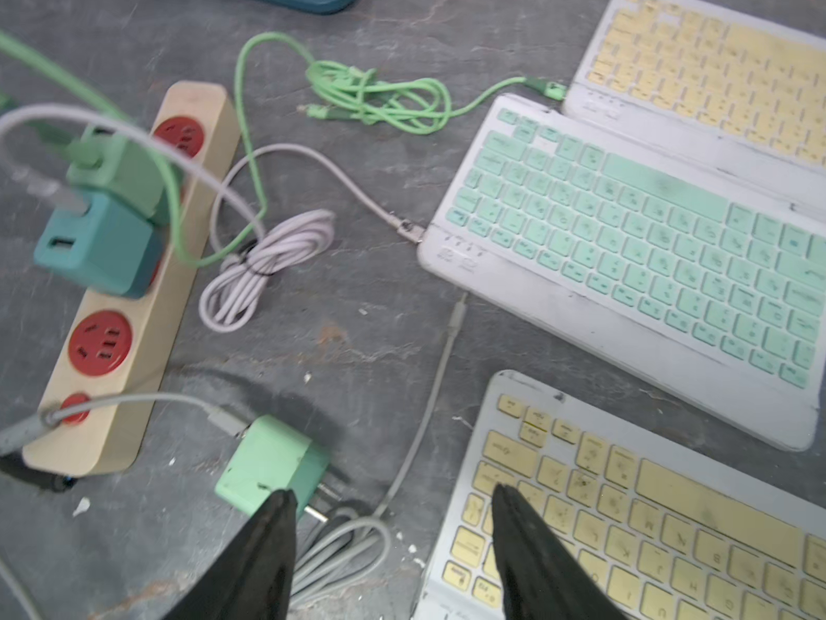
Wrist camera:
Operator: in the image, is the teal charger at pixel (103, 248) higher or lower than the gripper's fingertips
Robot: higher
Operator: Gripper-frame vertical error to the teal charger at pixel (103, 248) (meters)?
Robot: up 0.033
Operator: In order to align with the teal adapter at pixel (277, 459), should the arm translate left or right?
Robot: left
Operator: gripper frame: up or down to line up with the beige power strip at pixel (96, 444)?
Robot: down
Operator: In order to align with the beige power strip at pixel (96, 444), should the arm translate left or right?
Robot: left
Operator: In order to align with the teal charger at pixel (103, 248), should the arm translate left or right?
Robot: left
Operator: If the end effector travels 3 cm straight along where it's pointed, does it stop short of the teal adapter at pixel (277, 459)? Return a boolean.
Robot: true
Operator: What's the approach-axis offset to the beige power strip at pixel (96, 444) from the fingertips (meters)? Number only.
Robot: 0.077
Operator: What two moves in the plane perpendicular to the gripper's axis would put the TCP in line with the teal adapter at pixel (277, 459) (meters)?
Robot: left 0.063, then down 0.062
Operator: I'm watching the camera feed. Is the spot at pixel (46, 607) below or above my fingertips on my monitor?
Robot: below
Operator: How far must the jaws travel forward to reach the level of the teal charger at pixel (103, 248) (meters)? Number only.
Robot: 0.107
